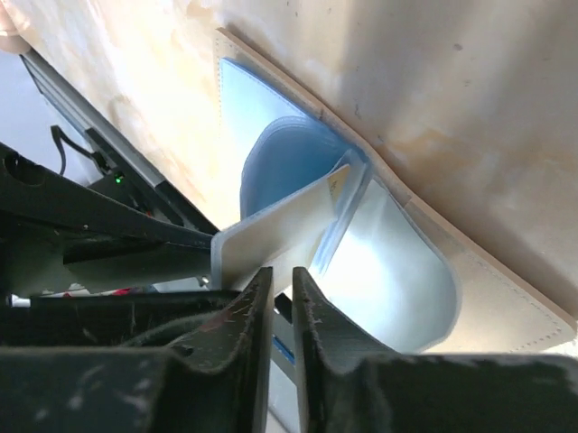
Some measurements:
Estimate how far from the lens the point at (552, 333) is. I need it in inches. 4.5
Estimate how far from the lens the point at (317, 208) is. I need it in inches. 5.3
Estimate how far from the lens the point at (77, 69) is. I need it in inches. 14.7
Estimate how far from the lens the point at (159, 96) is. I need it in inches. 9.9
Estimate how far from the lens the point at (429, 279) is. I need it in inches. 5.4
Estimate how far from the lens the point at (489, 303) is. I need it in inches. 5.0
